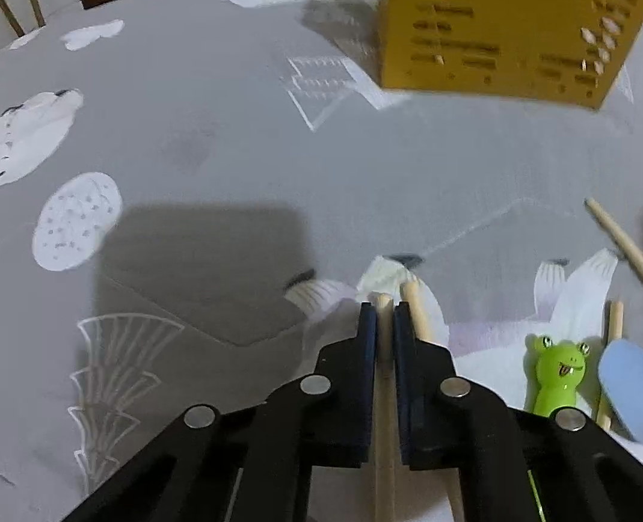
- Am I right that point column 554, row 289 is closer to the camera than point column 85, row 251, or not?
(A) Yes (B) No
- A
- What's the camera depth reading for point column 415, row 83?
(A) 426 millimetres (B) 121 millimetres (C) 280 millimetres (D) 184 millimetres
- D
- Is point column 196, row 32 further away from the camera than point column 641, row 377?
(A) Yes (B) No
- A
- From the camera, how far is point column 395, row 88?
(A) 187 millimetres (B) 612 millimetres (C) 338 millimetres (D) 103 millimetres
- A
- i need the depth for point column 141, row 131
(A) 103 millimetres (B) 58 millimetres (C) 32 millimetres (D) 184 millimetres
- D
